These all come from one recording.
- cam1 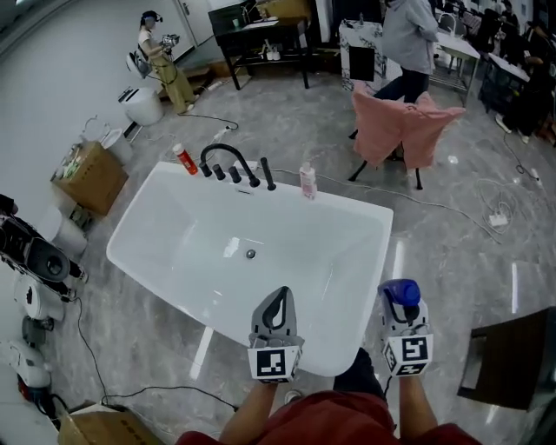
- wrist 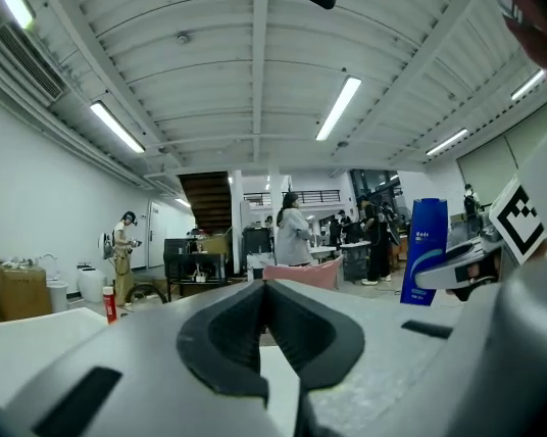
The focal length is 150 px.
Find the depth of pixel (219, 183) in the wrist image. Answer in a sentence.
Pixel (219, 183) in the wrist image sits about 3.85 m away.

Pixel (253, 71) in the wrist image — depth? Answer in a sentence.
I'd estimate 1.22 m.

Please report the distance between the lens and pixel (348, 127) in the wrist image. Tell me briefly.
2.47 m from the camera.

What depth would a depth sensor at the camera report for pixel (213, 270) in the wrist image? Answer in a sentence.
It's about 3.07 m away.

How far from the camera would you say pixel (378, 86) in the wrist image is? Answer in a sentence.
The depth is 1.50 m.

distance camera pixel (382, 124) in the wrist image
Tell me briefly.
Looks like 2.30 m.

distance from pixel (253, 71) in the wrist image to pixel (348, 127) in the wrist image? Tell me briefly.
Just about 2.07 m.

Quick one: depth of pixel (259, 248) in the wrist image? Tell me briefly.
About 2.94 m.

